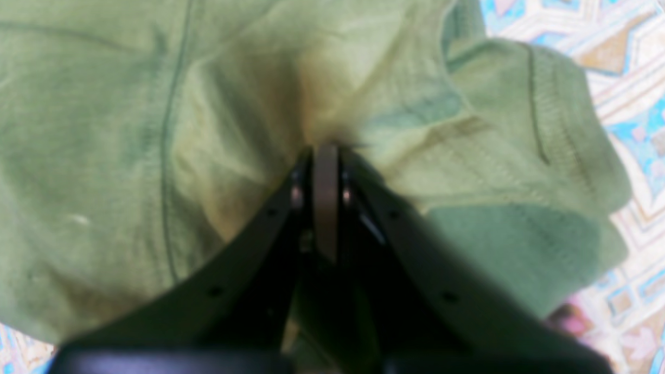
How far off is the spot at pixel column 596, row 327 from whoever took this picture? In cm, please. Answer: 9.8
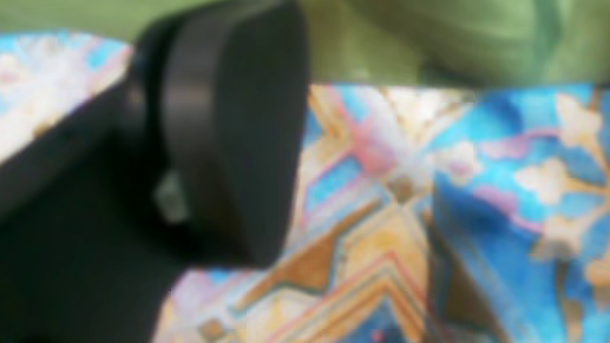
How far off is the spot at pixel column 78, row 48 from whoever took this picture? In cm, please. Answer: 21.7
